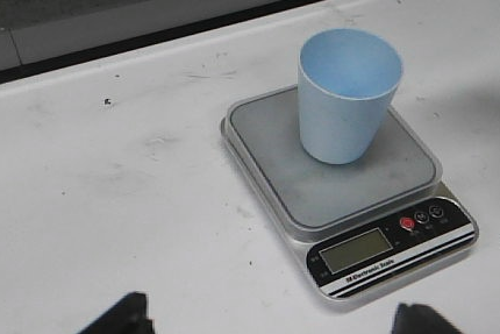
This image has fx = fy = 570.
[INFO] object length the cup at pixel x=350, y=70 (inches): 4
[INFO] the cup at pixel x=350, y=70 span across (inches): 3
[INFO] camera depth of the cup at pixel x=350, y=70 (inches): 17
